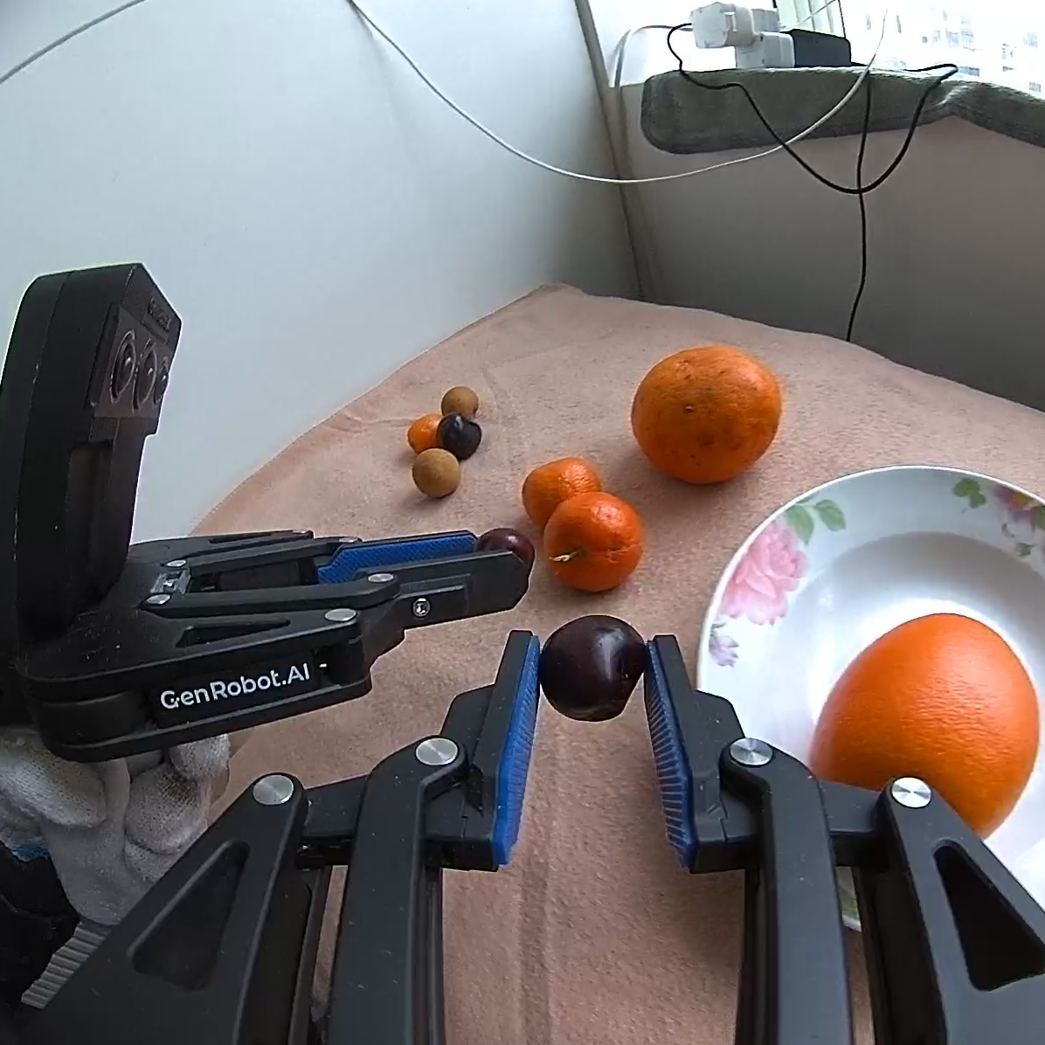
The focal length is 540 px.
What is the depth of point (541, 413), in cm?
33.3
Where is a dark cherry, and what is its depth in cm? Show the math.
Pixel: (593, 657)
Edge pixels: (562, 714), (616, 619)
Size in pixels = sqrt((616 - 562)**2 + (714 - 619)**2) = 109 px
Real size ~ 2.4 cm
Distance = focal length * real size / size in pixels = 540 * 2.4 / 109 = 11.9 cm
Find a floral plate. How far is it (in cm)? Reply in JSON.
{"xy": [870, 550], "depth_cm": 18.9}
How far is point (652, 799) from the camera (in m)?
0.16
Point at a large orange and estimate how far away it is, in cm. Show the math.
Pixel: (593, 539)
Edge pixels: (543, 541), (643, 541)
Size in pixels = 643 - 543 = 100 px
Real size ~ 4.0 cm
Distance = focal length * real size / size in pixels = 540 * 4.0 / 100 = 21.6 cm
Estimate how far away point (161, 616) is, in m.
0.10
